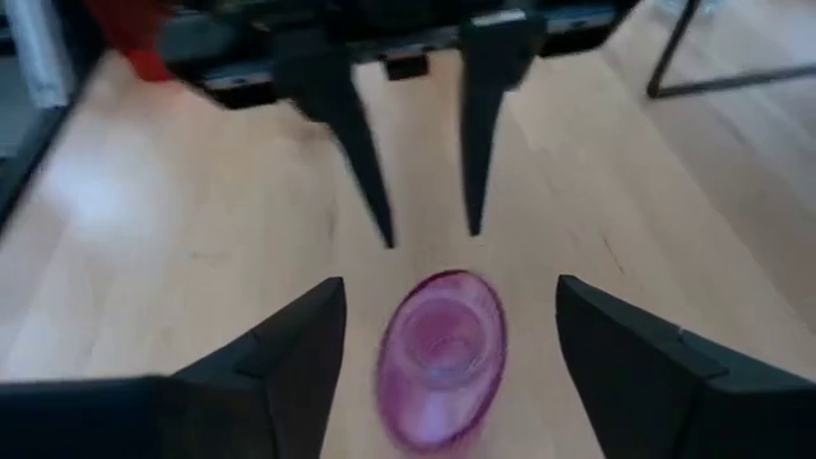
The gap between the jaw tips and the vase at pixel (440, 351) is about 4.8 cm.
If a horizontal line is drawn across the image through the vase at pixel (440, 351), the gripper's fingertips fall above it.
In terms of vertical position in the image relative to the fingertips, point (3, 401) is further down.
